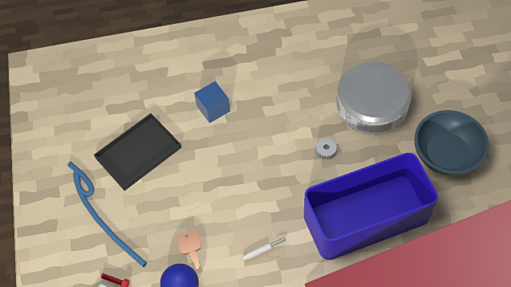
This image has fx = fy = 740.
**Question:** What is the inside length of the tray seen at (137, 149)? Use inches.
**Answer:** 3.2

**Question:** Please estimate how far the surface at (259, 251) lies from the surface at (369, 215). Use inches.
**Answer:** 5.0

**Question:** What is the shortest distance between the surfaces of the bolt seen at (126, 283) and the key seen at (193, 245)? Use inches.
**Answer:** 2.4

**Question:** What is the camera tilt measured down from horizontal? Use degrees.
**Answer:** 61

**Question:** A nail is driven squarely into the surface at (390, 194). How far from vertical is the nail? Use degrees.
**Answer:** 0

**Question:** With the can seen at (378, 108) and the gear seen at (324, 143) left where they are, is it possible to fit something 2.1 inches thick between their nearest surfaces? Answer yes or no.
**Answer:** no

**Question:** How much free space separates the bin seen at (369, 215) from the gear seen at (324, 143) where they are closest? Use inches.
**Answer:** 1.9

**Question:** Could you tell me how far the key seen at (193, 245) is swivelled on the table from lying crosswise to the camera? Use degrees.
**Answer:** 71

